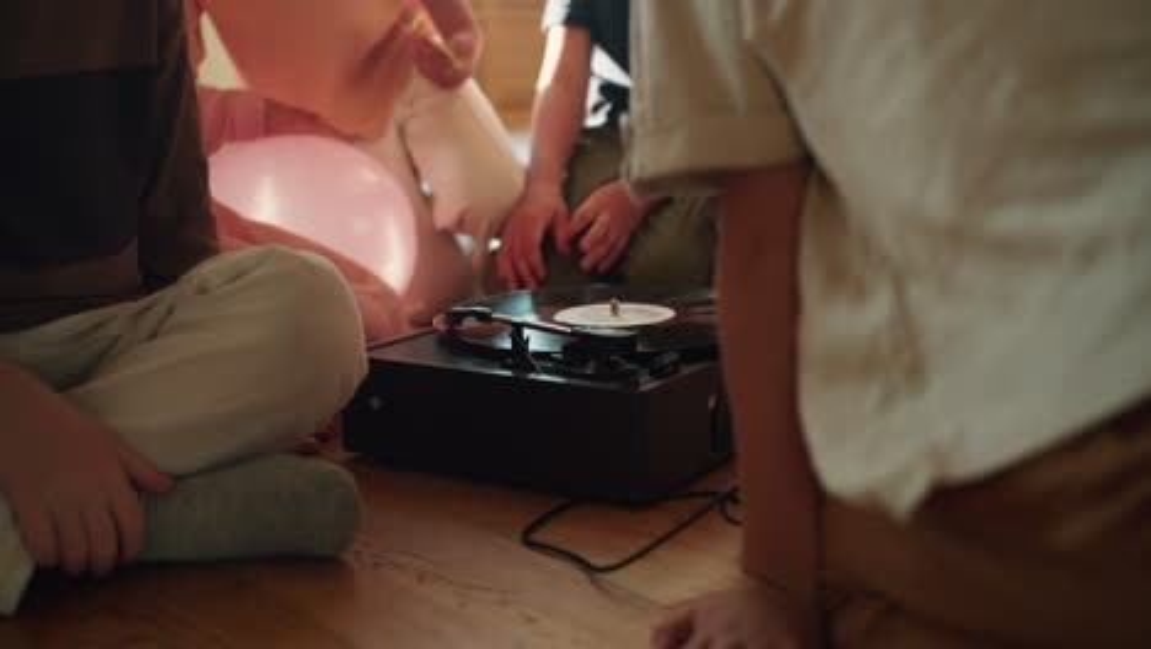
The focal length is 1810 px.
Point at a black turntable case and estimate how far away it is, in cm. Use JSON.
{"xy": [537, 421], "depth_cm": 162.9}
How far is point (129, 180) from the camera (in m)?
1.627
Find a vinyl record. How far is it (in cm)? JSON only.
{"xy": [554, 301], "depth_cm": 185.9}
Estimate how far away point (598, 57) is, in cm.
224.3
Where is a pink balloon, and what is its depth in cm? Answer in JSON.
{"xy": [323, 197], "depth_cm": 198.3}
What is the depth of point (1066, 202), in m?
1.153
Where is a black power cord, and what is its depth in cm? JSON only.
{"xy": [648, 546], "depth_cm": 153.6}
